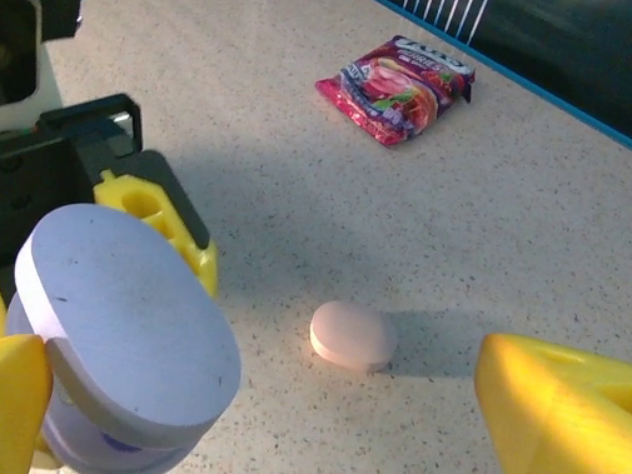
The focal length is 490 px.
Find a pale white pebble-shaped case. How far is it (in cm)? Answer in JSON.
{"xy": [352, 335], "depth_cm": 33.2}
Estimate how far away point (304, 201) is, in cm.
44.3
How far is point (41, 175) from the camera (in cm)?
16.0
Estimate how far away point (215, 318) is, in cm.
11.7
